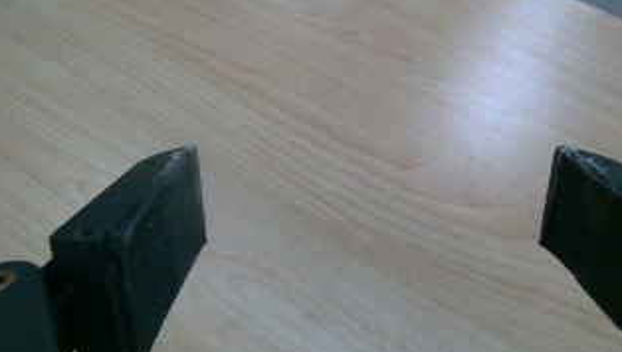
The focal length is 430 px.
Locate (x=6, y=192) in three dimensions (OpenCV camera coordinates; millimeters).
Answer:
(-155, 8, 235)

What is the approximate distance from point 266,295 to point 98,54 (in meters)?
0.208

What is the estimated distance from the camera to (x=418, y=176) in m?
0.271

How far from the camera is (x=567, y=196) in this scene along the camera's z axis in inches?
3.50

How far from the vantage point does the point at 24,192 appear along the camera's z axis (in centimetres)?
23.6

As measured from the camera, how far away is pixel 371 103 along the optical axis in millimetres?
307

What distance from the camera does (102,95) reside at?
0.281 meters

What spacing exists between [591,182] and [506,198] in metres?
0.200

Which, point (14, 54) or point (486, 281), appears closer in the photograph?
point (486, 281)

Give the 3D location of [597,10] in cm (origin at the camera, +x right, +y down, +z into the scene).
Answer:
(31.4, -18.1, 43.5)

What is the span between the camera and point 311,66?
324 millimetres

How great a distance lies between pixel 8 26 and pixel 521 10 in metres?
0.439

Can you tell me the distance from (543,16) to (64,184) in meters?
0.440

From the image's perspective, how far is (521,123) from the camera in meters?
0.314

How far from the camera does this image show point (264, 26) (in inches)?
13.61

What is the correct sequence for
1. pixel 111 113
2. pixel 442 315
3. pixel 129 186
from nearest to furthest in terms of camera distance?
pixel 129 186, pixel 442 315, pixel 111 113

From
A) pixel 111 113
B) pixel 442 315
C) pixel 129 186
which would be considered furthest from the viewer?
pixel 111 113

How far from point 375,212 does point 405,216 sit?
1.8cm

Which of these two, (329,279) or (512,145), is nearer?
(329,279)

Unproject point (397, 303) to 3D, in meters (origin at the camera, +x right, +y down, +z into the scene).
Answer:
(0.045, 0.065, 0.220)

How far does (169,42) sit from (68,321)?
289 mm

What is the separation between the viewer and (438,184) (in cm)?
26.9
